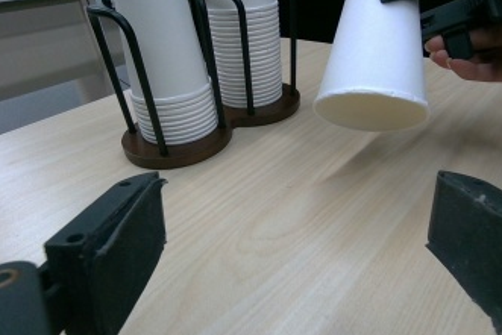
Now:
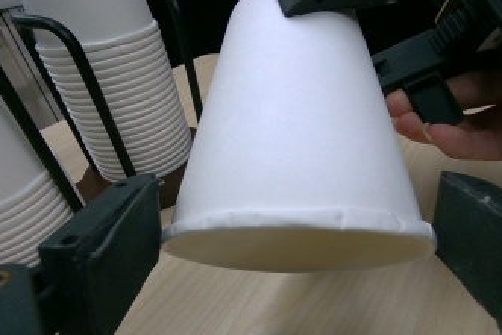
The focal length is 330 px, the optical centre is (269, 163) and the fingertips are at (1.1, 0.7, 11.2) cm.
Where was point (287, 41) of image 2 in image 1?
[381, 17]
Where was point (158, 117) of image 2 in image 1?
[270, 63]
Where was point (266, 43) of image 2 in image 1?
[370, 17]
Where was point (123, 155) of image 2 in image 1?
[249, 85]
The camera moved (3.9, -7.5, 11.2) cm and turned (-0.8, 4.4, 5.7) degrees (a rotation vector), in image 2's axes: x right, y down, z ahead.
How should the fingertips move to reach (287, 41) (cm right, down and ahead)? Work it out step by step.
In image 1: (381, 17)
Lens distortion: small
Without the rotation = (381, 17) rotated by (0.8, -4.4, -5.7) degrees = (339, 6)
Disparity in x = 339 − 287 = 52 px
Pixels from centre = 339 − 269 = 70 px
Depth = (focal length × move right − pixels from centre × move ahead) ÷ disparity = (330 × 3.9 − 70 × 11.2) ÷ 52 = (1287 − 784) ÷ 52 = 503 ÷ 52 = 9.7 cm
Right of the camera = (x − centre x) × depth ÷ focal length = (287 − 269) × 9.7 ÷ 330 = 0.5 cm
Down from the camera = (y − centre y) × depth ÷ focal length = (41 − 163) × 9.7 ÷ 330 = -3.6 cm
Offset = (right, down, depth) − fingertips = (0.5, -3.6, 9.7) − (1.1, 0.7, 11.2) = (-0.6, -4.3, -1.5) cm
Between the fingers? no
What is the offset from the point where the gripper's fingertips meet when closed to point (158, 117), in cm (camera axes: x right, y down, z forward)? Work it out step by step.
In image 1: (270, 63)
Lens distortion: small
Without the rotation = (270, 63) rotated by (0.8, -4.4, -5.7) degrees = (234, 59)
Disparity in x = 234 − 158 = 76 px
Pixels from centre = 234 − 269 = -35 px
Depth = (focal length × move right − pixels from centre × move ahead) ÷ disparity = (330 × 3.9 − (-35) × 11.2) ÷ 76 = (1287 − (-392)) ÷ 76 = 1679 ÷ 76 = 22.1 cm
Right of the camera = (x − centre x) × depth ÷ focal length = (158 − 269) × 22.1 ÷ 330 = -7.4 cm
Down from the camera = (y − centre y) × depth ÷ focal length = (117 − 163) × 22.1 ÷ 330 = -3.1 cm
Offset = (right, down, depth) − fingertips = (-7.4, -3.1, 22.1) − (1.1, 0.7, 11.2) = (-8.5, -3.8, 10.9) cm
Between the fingers? no
